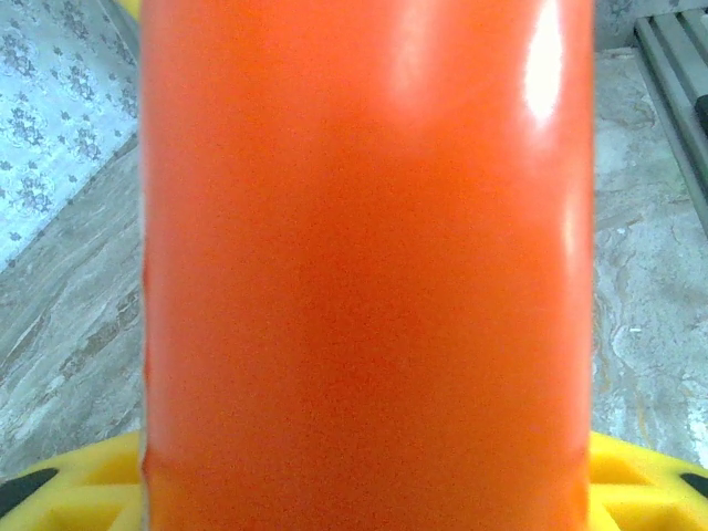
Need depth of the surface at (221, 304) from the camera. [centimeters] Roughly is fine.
5

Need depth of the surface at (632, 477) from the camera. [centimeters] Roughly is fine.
6

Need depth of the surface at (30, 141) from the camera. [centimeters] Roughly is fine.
56

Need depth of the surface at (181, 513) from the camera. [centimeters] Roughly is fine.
5

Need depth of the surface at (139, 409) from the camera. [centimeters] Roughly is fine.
33

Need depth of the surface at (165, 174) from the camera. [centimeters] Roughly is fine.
5

